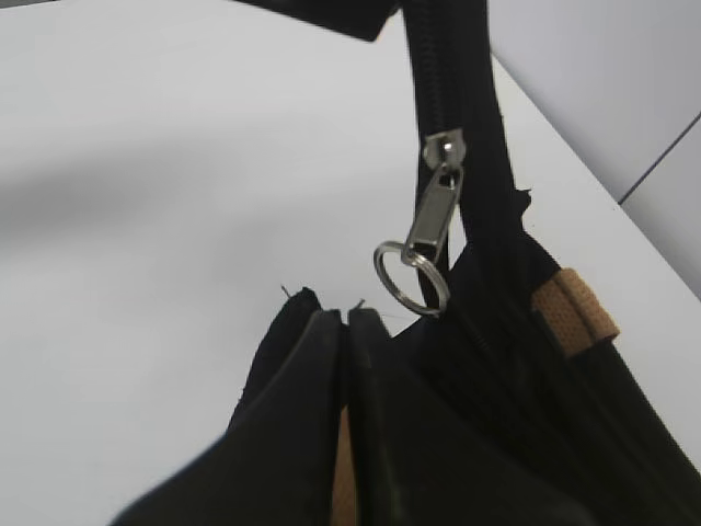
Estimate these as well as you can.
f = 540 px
Q: distance from camera to the spot at (x=321, y=281)? I need it in cm.
A: 39.5 centimeters
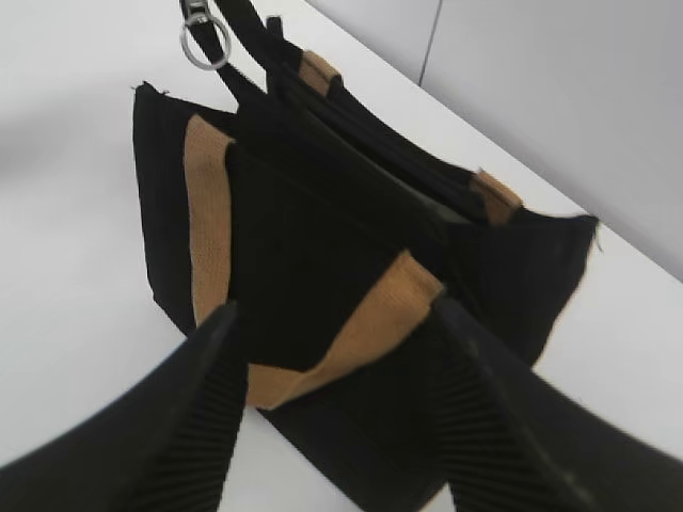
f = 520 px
Q: distance from camera to the spot at (x=199, y=318)? I need it in cm.
A: 33.5 centimeters
